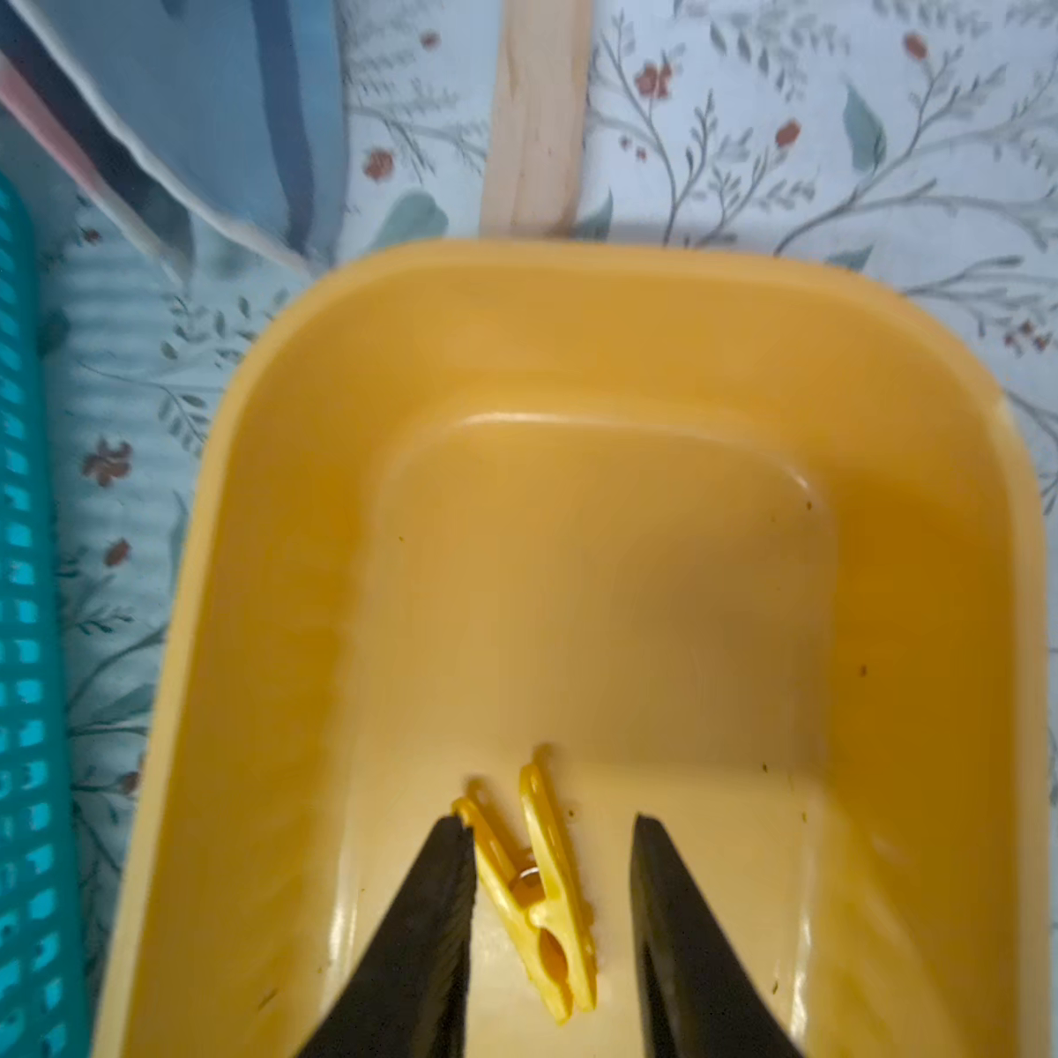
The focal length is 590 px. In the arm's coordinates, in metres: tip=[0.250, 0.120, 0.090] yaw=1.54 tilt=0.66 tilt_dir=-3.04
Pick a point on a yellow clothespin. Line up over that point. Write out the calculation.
Yellow clothespin: at (533, 890)
Spot straight below the gripper: (576, 762)
Gap right in the image ≈ -0.011 m
Gap up in the image ≈ -0.030 m
Image right, in the arm's axes = (cos(yaw), sin(yaw)) = (cos(1.54), sin(1.54)) = (0.031, 1.000)
Image up, in the arm's axes = (-sin(yaw), cos(yaw)) = (-1.000, 0.031)
Move = gap right × image right + gap up × image up = -0.011 × (0.031, 1.000) + (-0.030) × (-1.000, 0.031) = (0.030, -0.012) m
Goal = tip + move = (0.250, 0.120) + (0.030, -0.012) = (0.280, 0.108) m
Length of the move = √(0.030² + (-0.012)²) = 0.032 m
Lined up before moving (within 0.02 m)? 0.032 ≥ 0.02, so no
